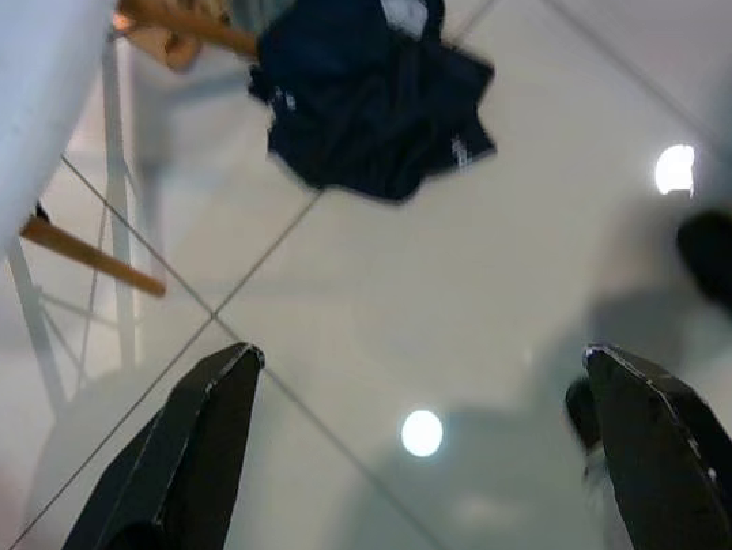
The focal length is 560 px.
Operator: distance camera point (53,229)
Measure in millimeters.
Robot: 584mm, roughly.
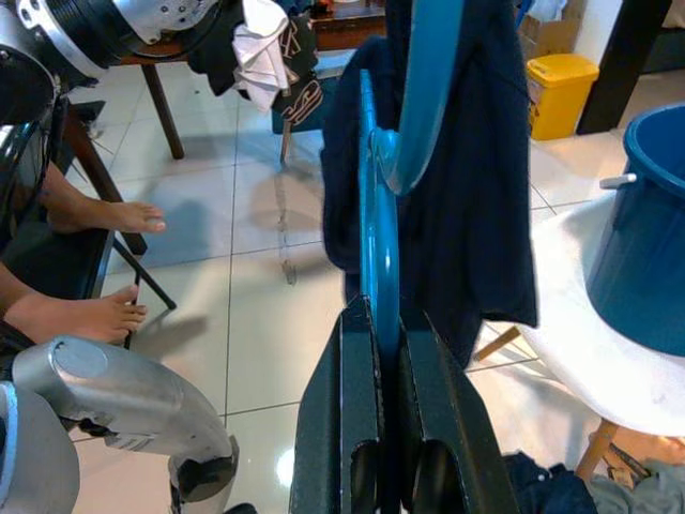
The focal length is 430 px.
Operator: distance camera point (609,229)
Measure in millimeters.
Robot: 699mm, roughly.
